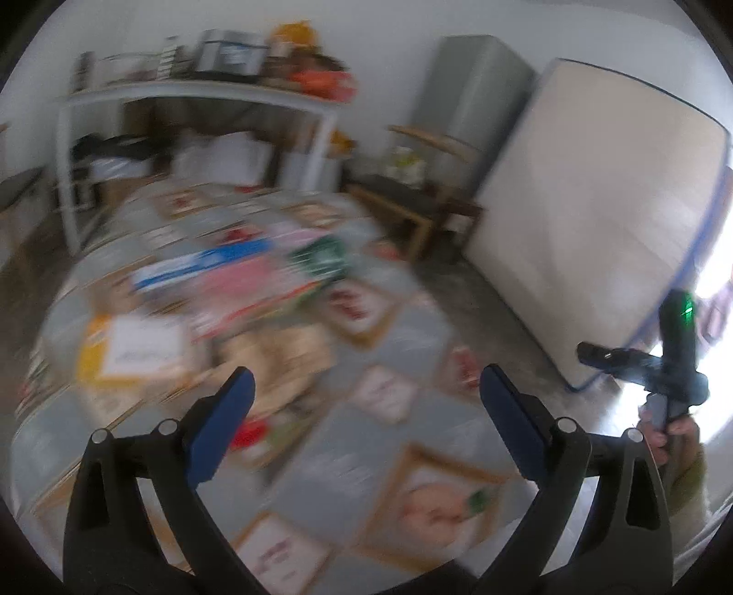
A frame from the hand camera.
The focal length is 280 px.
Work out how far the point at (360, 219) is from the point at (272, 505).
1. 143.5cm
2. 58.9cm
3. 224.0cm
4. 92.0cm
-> 2.
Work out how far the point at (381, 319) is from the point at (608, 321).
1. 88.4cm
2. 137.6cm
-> 2.
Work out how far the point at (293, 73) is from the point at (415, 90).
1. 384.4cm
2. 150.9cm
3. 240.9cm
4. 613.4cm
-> 2.
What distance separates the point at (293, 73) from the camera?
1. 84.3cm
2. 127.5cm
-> 1.
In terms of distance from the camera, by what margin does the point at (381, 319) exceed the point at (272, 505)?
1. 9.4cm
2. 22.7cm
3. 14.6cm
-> 2.
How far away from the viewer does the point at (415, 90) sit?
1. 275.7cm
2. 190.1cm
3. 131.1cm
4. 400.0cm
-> 2.
